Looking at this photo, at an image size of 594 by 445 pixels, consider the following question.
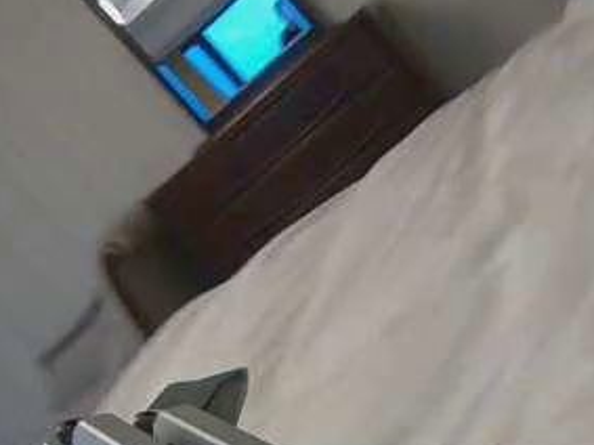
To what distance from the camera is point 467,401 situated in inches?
20.28

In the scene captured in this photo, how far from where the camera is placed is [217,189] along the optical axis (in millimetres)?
3217

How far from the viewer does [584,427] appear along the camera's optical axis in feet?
1.313

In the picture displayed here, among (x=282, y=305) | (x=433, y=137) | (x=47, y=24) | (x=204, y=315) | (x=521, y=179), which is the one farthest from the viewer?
(x=47, y=24)

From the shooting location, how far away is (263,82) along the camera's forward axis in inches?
139.13

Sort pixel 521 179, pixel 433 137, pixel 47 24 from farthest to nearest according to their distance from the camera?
pixel 47 24, pixel 433 137, pixel 521 179

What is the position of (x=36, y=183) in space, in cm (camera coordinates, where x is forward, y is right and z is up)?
(389.6, -116.3, 17.9)

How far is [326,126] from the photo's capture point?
120.33 inches

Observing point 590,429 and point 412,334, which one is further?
point 412,334

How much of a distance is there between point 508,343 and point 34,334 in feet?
12.787

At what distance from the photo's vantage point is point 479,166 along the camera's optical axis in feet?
3.032

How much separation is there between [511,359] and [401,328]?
165 millimetres

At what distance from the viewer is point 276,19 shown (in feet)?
11.317

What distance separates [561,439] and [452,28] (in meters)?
3.124

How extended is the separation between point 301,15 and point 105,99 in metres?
0.948

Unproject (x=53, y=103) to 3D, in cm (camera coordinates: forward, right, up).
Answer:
(375.8, -105.5, 52.4)

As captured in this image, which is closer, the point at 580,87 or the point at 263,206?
the point at 580,87

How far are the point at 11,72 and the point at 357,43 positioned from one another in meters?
1.663

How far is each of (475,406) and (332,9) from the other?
10.115 ft

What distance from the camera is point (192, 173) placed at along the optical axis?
3.212 m

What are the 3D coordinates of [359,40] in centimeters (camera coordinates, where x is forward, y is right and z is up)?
(293.4, 22.9, 65.3)

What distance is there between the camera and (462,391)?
0.526m
